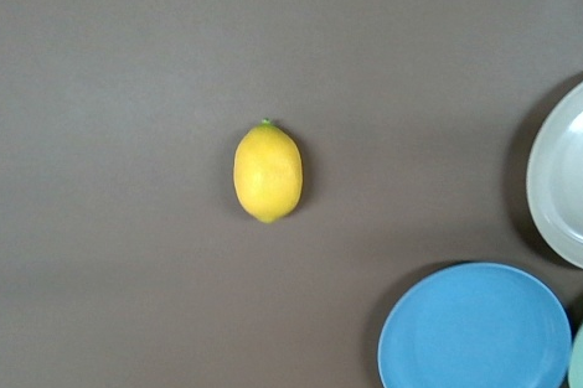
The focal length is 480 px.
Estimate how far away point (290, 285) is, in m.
0.510
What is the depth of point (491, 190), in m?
0.474
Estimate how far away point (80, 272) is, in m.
0.515
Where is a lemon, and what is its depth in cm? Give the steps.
Pixel: (267, 172)
Opposite edges: (267, 119), (267, 222)
Span in the image = 222 - 119 = 103 px
Actual span ≈ 9.4 cm
Distance = focal length × actual span / span in the image = 480 × 9.4 / 103 = 43.8 cm
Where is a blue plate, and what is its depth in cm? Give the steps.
Pixel: (475, 342)
Opposite edges: (378, 349), (569, 349)
Span in the image = 569 - 378 = 191 px
Actual span ≈ 19.6 cm
Distance = focal length × actual span / span in the image = 480 × 19.6 / 191 = 49.3 cm
